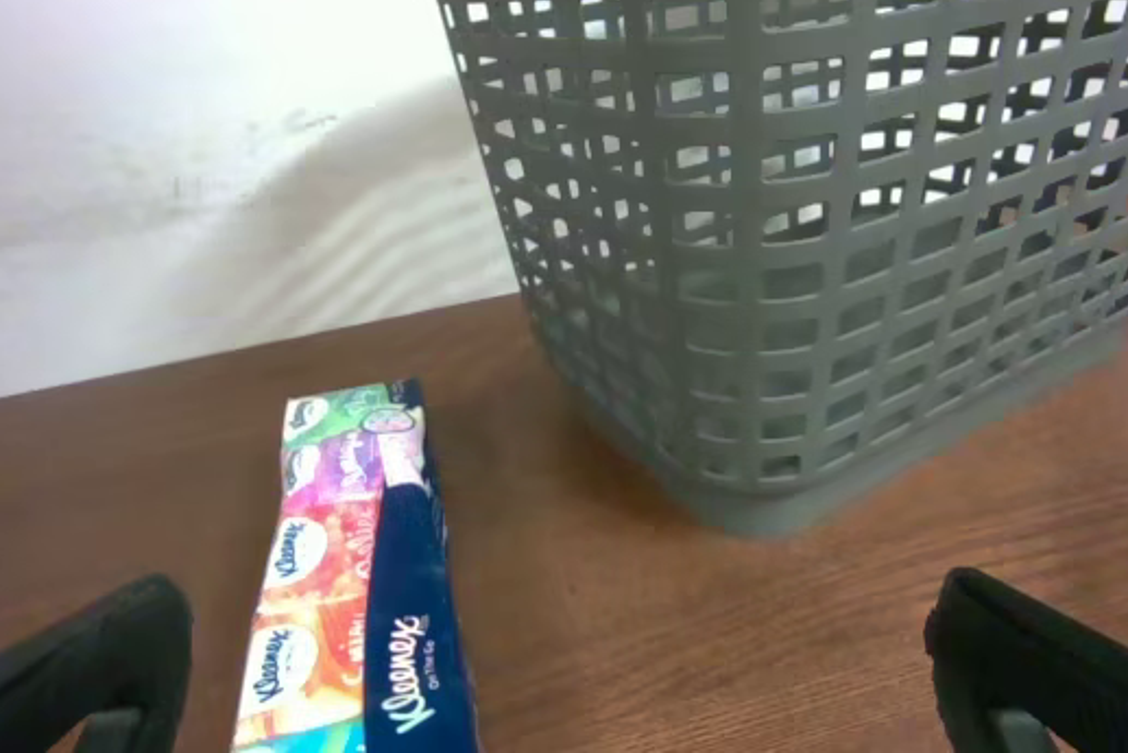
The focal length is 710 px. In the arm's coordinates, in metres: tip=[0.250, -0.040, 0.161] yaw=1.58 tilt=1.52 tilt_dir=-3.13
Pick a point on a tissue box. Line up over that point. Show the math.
Tissue box: at (354, 686)
Where the gripper would land: below the picture
Offset right in the picture ≈ -0.088 m
Offset up in the picture ≈ 0.084 m
Picture right, in the arm's axes = (cos(yaw), sin(yaw)) = (cos(1.58), sin(1.58)) = (-0.009, 1.000)
Picture up, in the arm's axes = (-sin(yaw), cos(yaw)) = (-1.000, -0.009)
Move = offset right * picture right + offset up * picture up = -0.088 * (-0.009, 1.000) + 0.084 * (-1.000, -0.009) = (-0.083, -0.089) m
Goal = tip + move = (0.250, -0.040) + (-0.083, -0.089) = (0.167, -0.129) m
Distance to move = sqrt((-0.083)^2 + (-0.089)^2) = 0.122 m
Lined up already (within 0.02 m)? 0.122 >= 0.02, so no
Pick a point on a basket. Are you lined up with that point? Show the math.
Basket: at (854, 173)
Where the gripper would land: below the picture
Offset right in the picture ≈ 0.090 m
Offset up in the picture ≈ 0.165 m
Picture right, in the arm's axes = (cos(yaw), sin(yaw)) = (cos(1.58), sin(1.58)) = (-0.009, 1.000)
Picture up, in the arm's axes = (-sin(yaw), cos(yaw)) = (-1.000, -0.009)
Move = offset right * picture right + offset up * picture up = 0.090 * (-0.009, 1.000) + 0.165 * (-1.000, -0.009) = (-0.166, 0.089) m
Goal = tip + move = (0.250, -0.040) + (-0.166, 0.089) = (0.084, 0.049) m
Distance to move = sqrt((-0.166)^2 + 0.089^2) = 0.188 m
Lined up (within 0.02 m)? 0.188 >= 0.02, so no
